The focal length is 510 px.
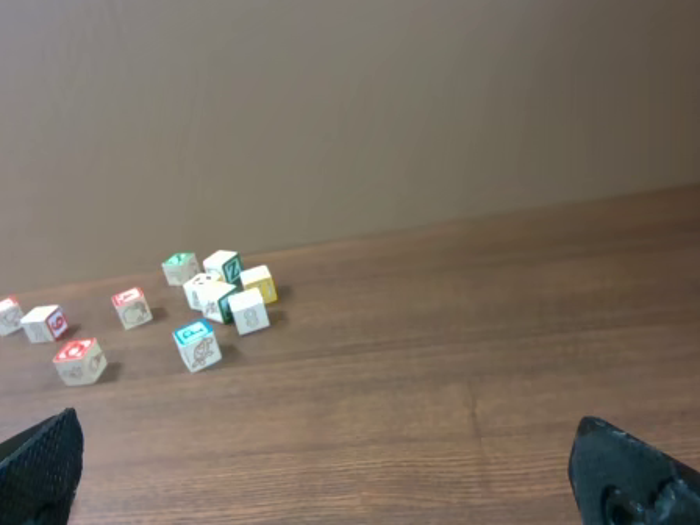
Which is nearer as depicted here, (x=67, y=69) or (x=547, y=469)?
(x=547, y=469)

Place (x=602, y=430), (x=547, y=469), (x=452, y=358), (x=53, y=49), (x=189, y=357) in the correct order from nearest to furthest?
(x=602, y=430) → (x=547, y=469) → (x=452, y=358) → (x=189, y=357) → (x=53, y=49)

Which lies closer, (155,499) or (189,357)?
(155,499)

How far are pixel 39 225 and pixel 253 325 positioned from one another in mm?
375

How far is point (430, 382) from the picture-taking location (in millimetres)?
365

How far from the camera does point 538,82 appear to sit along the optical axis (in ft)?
1.85

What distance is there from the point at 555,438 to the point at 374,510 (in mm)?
116

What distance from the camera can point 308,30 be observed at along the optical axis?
0.54m

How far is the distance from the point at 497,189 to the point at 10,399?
556mm

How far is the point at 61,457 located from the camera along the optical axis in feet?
0.28

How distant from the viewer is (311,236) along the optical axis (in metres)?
0.65

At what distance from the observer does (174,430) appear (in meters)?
0.36

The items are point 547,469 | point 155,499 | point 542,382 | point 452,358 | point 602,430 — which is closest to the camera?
point 602,430

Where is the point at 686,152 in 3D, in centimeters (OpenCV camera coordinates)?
(39.1, -12.8, 60.1)

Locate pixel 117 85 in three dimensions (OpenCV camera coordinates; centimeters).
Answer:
(-26.3, -20.1, 55.7)

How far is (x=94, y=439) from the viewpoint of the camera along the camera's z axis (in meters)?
0.37

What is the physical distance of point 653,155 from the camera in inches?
23.75

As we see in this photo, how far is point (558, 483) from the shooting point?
0.28 meters

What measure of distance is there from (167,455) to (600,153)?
1.825 ft

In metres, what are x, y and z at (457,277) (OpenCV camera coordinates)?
(0.101, 0.014, 0.486)

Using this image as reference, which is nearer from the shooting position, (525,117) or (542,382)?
(542,382)

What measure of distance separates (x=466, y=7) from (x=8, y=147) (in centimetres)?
55.2

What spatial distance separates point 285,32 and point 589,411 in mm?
457
